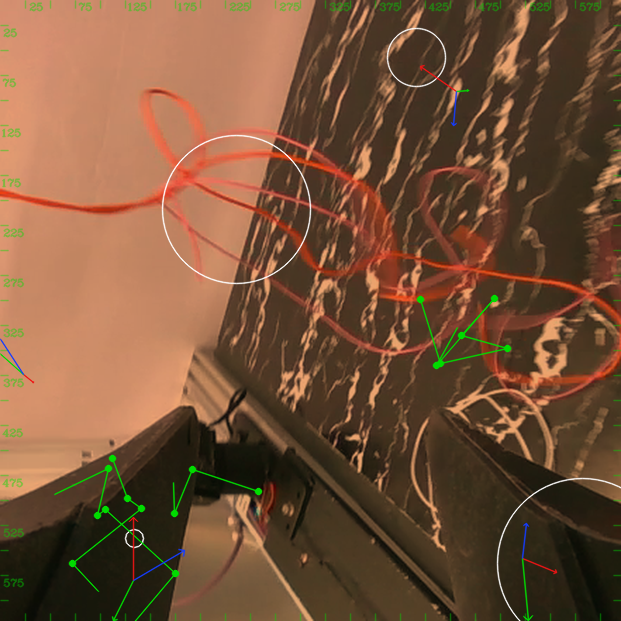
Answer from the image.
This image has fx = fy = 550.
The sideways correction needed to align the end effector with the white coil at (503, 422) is 140mm right.
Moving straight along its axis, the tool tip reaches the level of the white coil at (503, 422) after 137mm.
